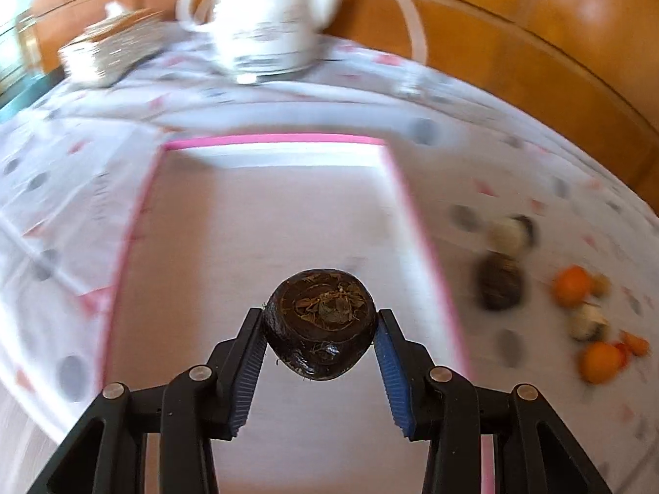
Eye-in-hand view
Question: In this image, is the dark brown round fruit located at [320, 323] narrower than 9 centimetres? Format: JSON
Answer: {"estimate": true}

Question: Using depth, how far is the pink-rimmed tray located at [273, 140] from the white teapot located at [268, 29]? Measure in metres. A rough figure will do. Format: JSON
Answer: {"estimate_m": 0.18}

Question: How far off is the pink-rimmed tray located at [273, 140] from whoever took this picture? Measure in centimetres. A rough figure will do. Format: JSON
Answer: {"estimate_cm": 24}

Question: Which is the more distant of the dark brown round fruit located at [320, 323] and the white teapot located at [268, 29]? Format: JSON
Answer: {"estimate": "white teapot"}

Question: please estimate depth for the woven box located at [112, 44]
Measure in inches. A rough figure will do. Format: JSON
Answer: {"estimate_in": 12}

